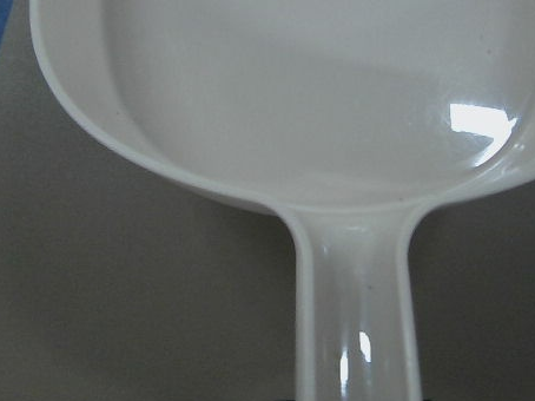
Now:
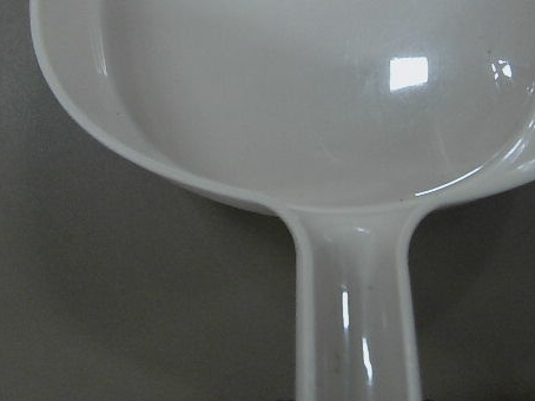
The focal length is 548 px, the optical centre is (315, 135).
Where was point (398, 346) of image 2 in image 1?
moved
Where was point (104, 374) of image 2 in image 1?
out of view
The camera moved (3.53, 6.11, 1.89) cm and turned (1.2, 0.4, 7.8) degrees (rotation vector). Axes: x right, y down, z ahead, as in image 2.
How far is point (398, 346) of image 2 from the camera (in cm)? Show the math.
Same point in image 1: it moved, so can't triangulate
Depth by eye ≈ 14.0 cm
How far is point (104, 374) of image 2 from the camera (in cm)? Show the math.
Same point in image 1: out of view, so can't triangulate
Depth by eye ≈ 22.1 cm
